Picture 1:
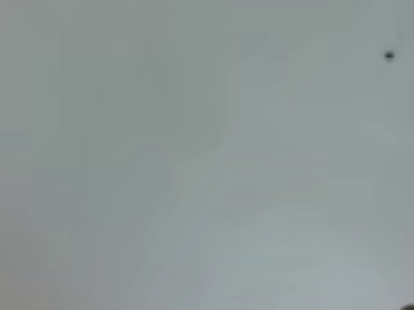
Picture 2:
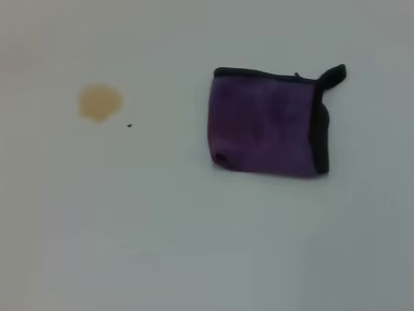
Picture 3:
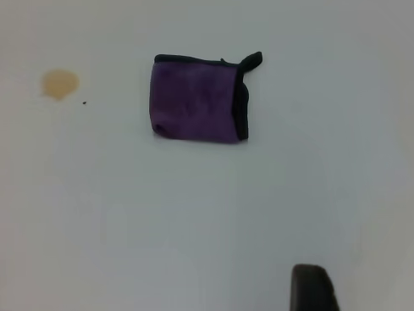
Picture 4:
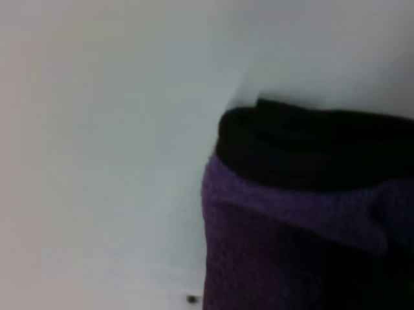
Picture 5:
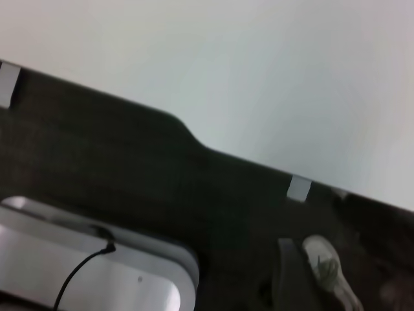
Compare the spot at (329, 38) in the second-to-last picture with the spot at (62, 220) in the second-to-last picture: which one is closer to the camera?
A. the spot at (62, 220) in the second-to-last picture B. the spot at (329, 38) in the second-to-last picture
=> B. the spot at (329, 38) in the second-to-last picture
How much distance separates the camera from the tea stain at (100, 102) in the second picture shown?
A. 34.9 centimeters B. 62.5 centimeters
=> B. 62.5 centimeters
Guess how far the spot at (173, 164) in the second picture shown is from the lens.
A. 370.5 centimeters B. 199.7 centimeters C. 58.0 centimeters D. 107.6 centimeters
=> C. 58.0 centimeters
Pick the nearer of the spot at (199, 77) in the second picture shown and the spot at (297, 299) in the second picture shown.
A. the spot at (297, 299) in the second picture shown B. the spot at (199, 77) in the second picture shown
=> A. the spot at (297, 299) in the second picture shown
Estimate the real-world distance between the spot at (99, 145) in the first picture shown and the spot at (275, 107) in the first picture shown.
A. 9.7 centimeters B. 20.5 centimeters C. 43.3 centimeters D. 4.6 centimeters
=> A. 9.7 centimeters
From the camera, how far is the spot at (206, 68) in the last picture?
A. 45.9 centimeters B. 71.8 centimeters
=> A. 45.9 centimeters
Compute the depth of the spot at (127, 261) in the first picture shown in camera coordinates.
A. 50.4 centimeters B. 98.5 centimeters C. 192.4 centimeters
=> A. 50.4 centimeters
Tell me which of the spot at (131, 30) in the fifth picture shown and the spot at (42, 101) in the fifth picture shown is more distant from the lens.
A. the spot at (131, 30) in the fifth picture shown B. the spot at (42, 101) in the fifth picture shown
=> B. the spot at (42, 101) in the fifth picture shown
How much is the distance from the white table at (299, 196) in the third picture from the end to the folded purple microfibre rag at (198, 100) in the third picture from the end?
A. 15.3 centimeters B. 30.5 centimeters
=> A. 15.3 centimeters
